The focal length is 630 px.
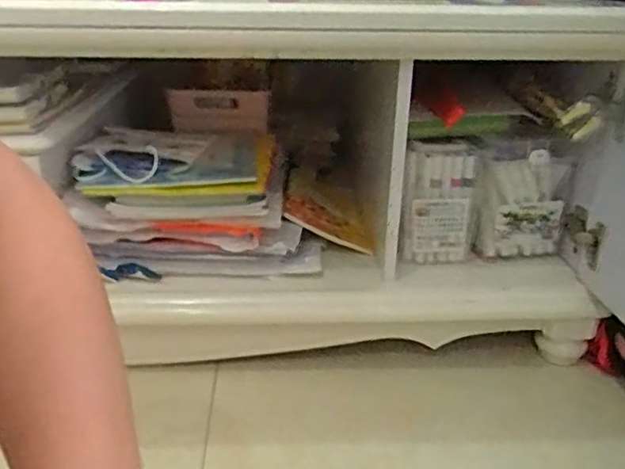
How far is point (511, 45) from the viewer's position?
658 millimetres

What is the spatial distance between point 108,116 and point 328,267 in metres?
0.495

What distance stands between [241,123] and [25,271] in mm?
751

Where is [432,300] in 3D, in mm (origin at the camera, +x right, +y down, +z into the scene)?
(151, 83, 786)

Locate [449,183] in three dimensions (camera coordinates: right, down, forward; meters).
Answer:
(0.177, -0.066, 0.812)

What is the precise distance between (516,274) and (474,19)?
1.134ft

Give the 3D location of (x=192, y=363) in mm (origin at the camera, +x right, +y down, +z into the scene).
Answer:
(-155, 166, 810)

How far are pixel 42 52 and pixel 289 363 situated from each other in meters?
0.478

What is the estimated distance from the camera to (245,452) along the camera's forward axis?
0.676 meters

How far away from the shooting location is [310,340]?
79.6 centimetres

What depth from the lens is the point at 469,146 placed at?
32.13 inches

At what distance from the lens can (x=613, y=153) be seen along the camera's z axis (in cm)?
74.7

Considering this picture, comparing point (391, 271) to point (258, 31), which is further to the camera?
point (391, 271)

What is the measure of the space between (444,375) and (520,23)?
1.426 feet

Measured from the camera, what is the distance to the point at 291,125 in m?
1.192

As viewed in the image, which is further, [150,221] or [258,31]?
[150,221]

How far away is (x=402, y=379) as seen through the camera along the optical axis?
0.808 metres

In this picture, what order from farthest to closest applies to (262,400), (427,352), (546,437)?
(427,352), (262,400), (546,437)

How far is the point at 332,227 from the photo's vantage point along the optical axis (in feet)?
2.990

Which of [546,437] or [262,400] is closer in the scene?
[546,437]

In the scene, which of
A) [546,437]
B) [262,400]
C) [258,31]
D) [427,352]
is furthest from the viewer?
[427,352]

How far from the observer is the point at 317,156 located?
1220 mm

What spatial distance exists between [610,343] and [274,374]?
0.430m
